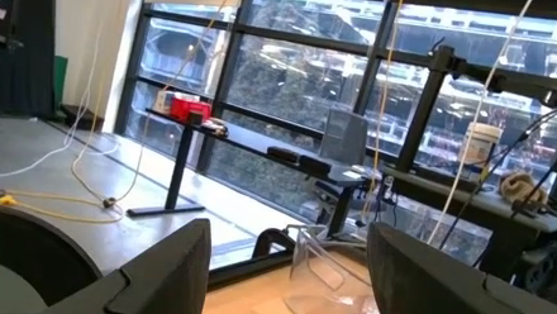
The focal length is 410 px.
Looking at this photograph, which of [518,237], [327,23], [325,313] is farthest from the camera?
[327,23]

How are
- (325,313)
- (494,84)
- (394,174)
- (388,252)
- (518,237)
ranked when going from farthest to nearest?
(494,84) > (394,174) > (518,237) > (325,313) > (388,252)

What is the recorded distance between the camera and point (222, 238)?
10.031ft

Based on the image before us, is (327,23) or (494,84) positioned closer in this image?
(494,84)

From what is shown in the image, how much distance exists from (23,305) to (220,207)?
11.941 feet

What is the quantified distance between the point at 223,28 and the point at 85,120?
2309 millimetres

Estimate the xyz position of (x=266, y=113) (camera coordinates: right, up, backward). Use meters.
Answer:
(-0.130, 0.438, -4.148)

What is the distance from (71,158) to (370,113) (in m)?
2.856

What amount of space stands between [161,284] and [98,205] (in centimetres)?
321.8

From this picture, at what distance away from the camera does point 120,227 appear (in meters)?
2.737

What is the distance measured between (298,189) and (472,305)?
3.882 metres

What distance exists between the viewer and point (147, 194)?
11.477ft

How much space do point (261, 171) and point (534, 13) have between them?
2544 mm

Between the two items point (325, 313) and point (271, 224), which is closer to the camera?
point (325, 313)

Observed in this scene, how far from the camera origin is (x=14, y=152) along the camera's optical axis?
3517 mm

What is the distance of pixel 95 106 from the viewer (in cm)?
530.9

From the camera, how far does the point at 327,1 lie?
377.6 cm

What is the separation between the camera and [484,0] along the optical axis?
10.141ft

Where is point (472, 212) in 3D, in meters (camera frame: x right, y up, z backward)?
(0.521, -0.149, -1.136)

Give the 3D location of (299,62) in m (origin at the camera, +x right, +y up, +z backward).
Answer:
(0.191, 0.899, -3.961)

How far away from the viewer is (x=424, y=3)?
330.8 cm

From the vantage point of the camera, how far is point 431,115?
1.327 m

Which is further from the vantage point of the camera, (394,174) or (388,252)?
(394,174)
